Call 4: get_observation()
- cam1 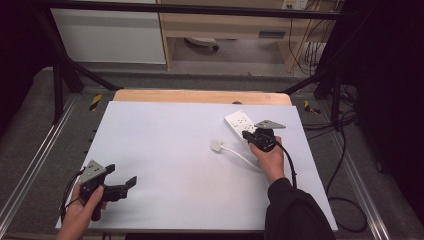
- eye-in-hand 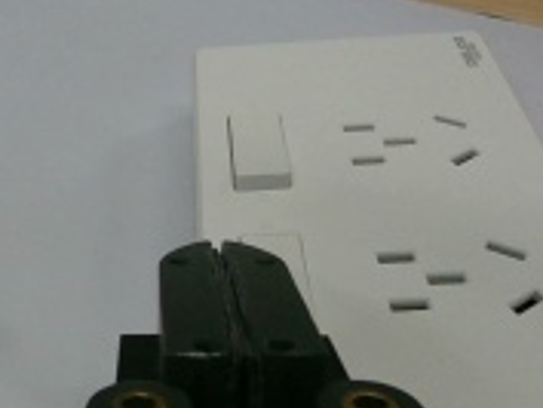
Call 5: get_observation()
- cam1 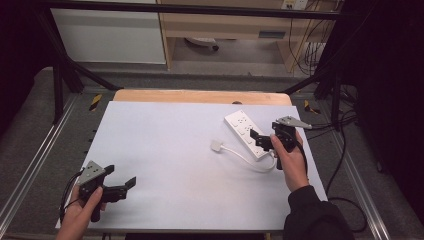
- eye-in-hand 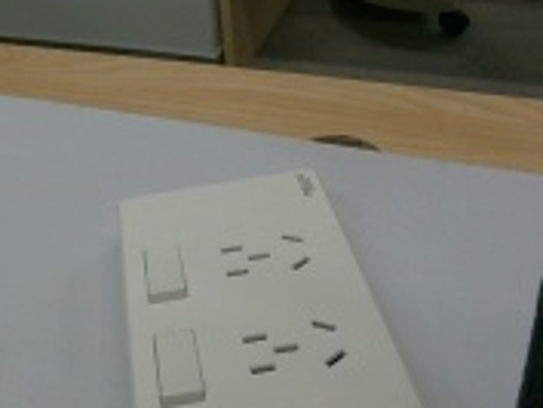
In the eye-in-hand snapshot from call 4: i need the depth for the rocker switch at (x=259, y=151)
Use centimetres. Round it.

17 cm

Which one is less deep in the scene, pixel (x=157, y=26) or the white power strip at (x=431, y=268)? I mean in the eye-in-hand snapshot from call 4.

the white power strip at (x=431, y=268)

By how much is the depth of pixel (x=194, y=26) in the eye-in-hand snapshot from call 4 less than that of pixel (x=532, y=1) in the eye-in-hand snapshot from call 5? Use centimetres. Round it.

166 cm

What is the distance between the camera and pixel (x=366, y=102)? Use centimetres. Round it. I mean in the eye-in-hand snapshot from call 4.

19 cm

